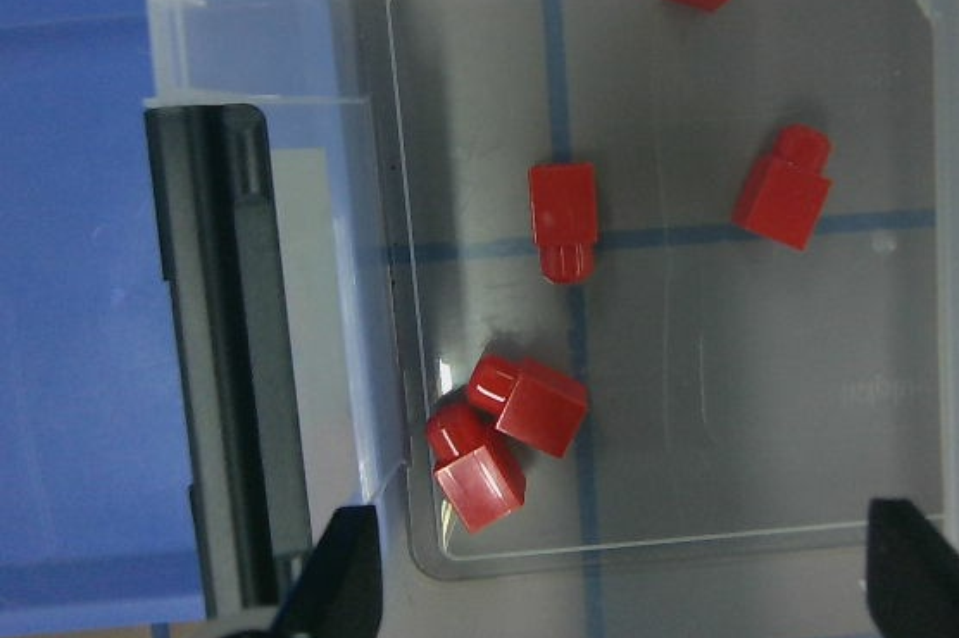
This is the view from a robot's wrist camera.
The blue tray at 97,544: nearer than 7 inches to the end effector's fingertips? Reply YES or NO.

NO

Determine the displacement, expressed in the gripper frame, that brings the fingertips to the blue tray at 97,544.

left 10.4 inches; down 5.6 inches; forward 10.3 inches

